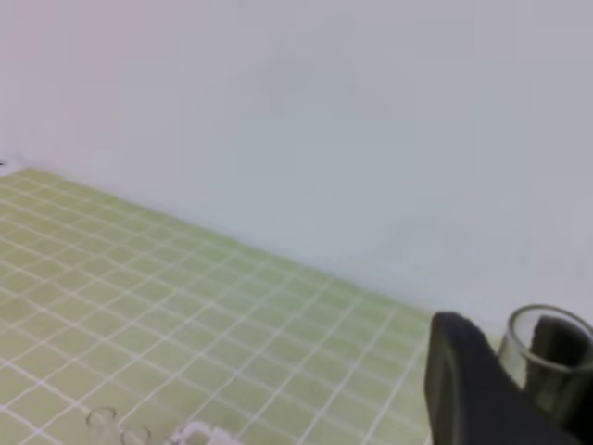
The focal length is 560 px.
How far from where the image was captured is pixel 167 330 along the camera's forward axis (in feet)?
2.005

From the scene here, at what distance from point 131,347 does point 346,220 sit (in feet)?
0.980

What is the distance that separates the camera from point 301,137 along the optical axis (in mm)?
691

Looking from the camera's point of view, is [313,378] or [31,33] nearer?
[313,378]

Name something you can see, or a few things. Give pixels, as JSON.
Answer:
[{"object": "test tube", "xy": [547, 344]}]

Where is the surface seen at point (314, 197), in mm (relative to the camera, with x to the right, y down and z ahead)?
(36, -53, 717)

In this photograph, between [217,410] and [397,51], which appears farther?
[397,51]

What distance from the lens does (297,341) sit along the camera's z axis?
61.5 cm

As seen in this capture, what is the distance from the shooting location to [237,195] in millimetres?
780

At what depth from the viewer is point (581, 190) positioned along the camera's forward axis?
558 mm

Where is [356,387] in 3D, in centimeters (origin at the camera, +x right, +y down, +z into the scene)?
(6.9, 14.8, 55.9)

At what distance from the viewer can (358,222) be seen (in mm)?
699

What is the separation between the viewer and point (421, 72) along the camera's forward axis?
58.8 cm

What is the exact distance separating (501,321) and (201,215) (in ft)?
1.416

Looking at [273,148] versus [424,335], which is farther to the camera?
[273,148]

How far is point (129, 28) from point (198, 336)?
0.429 m

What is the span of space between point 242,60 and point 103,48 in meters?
0.233

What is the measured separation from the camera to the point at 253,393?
21.17 inches
